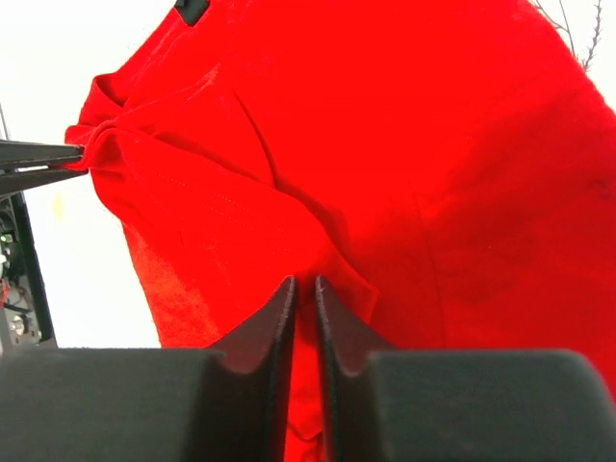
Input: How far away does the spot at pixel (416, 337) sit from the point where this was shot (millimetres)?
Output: roughly 142 mm
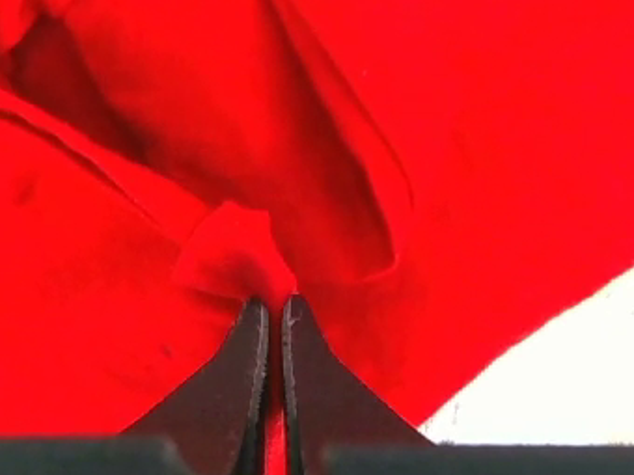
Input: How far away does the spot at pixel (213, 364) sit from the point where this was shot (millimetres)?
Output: roughly 104 mm
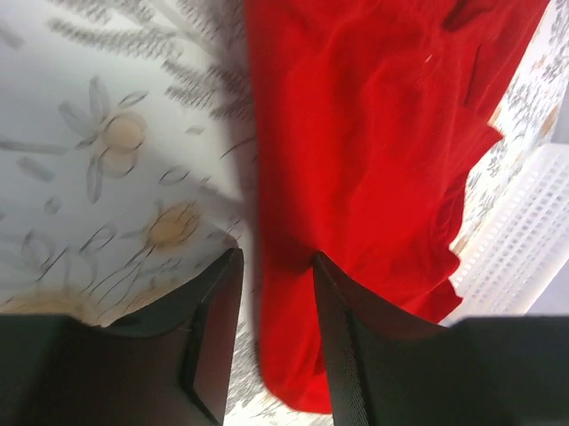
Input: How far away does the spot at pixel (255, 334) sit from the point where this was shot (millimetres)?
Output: roughly 205 mm
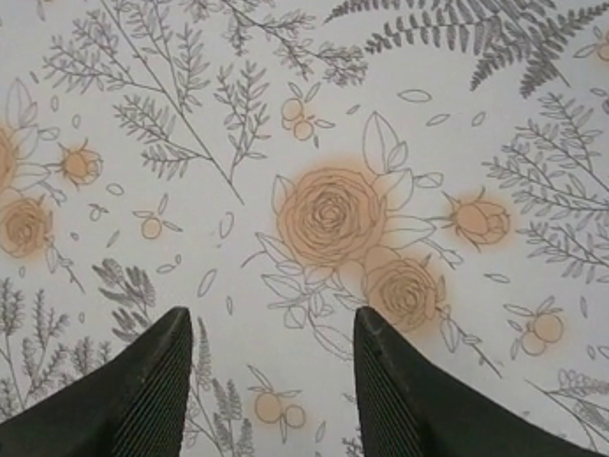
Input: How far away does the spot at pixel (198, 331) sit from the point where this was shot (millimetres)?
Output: roughly 277 mm
